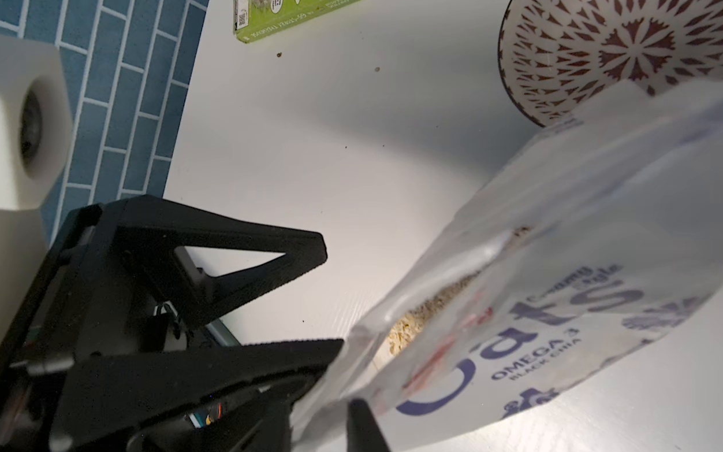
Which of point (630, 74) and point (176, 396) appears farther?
point (630, 74)

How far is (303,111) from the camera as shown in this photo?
0.415 m

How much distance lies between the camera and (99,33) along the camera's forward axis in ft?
1.672

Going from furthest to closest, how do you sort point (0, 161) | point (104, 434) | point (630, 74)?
point (630, 74) > point (104, 434) > point (0, 161)

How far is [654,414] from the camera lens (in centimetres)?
24.1

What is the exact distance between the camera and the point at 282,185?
0.428 metres

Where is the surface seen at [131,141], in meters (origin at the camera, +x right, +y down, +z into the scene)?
(-0.387, -0.131, 0.599)

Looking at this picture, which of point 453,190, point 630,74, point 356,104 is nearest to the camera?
point 630,74

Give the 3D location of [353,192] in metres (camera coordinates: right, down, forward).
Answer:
(-0.009, -0.030, 0.368)

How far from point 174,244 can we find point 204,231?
12mm

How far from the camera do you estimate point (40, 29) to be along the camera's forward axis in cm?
45.6

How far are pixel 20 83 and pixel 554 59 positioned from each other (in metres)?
0.276

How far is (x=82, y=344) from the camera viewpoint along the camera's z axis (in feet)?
0.344

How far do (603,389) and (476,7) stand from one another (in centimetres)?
25.5

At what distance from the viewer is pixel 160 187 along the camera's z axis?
0.667 m

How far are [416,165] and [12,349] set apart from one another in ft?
0.924

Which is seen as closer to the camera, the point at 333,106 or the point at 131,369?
the point at 131,369

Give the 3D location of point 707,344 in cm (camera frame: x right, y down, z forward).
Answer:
(17.3, 5.4, 22.9)

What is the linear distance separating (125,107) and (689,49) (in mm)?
661

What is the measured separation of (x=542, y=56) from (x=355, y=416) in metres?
0.246

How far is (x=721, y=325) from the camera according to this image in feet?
0.744

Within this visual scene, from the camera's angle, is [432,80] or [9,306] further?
[432,80]

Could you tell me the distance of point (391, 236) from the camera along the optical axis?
341 mm
